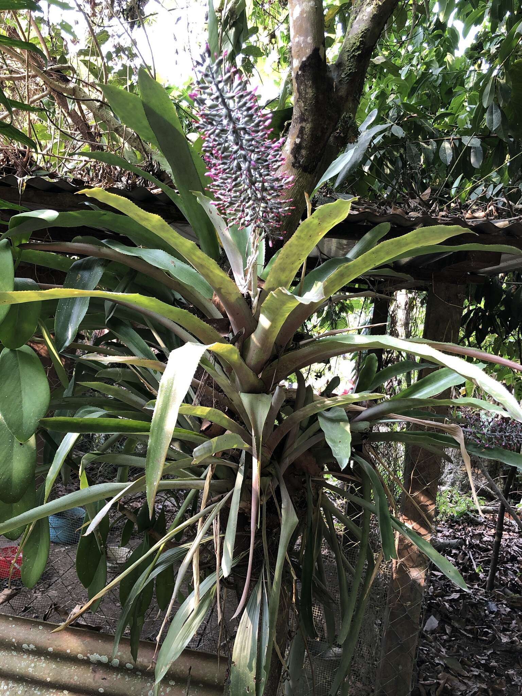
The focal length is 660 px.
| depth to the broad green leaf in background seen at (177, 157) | 1.54 m |
